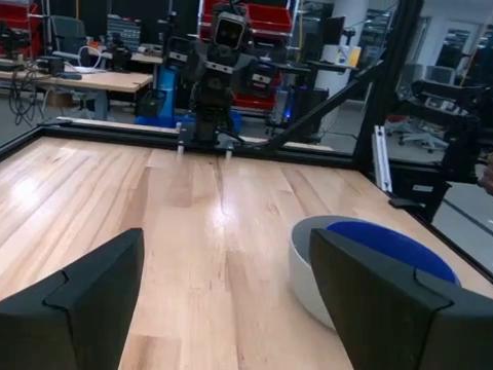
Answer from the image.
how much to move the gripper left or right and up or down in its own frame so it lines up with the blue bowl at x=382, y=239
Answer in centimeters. 19.4 right; 12.5 down
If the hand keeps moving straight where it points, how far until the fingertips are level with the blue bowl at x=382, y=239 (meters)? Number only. 0.231
